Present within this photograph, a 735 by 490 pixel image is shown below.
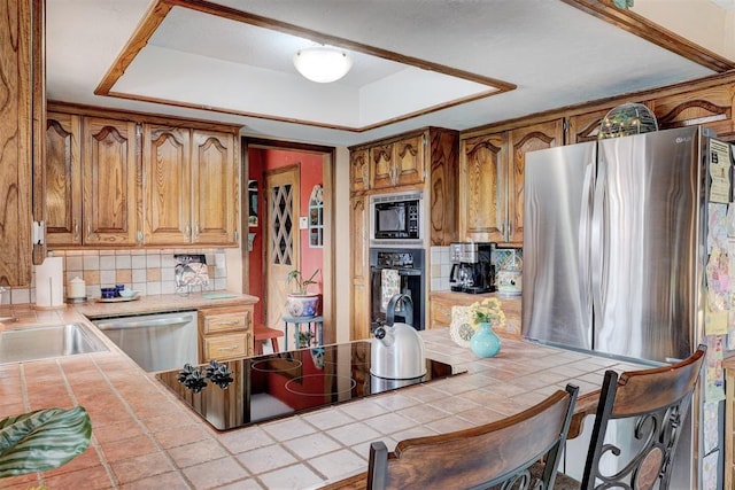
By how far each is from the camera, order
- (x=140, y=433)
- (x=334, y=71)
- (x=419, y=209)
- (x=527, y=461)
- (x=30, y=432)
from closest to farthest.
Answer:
(x=30, y=432)
(x=527, y=461)
(x=140, y=433)
(x=334, y=71)
(x=419, y=209)

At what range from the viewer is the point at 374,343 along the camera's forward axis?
168 cm

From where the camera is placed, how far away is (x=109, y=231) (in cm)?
325

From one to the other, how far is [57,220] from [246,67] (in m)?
1.53

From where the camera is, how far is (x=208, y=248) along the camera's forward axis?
3.58m

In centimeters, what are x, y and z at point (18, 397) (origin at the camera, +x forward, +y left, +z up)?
(132, 93, -41)

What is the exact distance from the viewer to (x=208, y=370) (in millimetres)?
1643

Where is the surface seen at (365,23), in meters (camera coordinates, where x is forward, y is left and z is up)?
(1.79, 0.01, 0.80)

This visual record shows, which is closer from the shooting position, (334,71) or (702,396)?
(702,396)

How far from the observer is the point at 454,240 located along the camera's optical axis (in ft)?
12.7

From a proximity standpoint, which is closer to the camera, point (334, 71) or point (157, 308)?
point (334, 71)

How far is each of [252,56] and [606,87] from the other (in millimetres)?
2075

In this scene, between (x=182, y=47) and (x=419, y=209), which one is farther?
(x=419, y=209)

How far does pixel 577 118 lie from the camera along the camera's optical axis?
306 cm

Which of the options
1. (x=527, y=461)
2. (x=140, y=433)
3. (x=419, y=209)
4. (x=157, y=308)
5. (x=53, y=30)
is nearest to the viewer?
(x=527, y=461)

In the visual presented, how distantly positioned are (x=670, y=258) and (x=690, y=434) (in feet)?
2.45

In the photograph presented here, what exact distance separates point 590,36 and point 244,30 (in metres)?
1.72

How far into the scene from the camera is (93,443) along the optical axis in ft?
3.37

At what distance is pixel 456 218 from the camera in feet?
12.7

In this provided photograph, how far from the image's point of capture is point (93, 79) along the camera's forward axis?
256 cm

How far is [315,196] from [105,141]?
2.22 metres

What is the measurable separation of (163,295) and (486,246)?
2483 mm

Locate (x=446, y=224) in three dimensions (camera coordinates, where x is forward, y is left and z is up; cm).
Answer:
(381, -60, 16)
